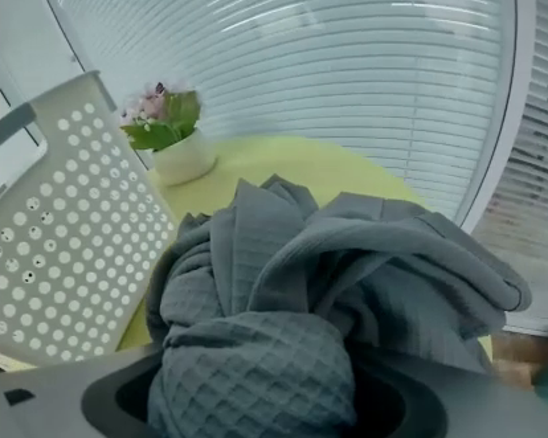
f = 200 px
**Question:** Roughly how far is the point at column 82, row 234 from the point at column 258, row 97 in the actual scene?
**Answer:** That's roughly 42.4 centimetres.

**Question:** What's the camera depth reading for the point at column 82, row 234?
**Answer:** Estimated at 13.5 centimetres.

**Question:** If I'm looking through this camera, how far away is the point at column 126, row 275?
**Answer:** That's 17.6 centimetres.

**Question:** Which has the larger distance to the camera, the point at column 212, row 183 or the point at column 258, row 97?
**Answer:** The point at column 258, row 97 is deeper.

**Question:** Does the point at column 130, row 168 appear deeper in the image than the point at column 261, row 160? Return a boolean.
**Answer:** false

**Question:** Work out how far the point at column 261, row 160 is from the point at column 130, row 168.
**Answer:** Straight line: 22.7 centimetres.

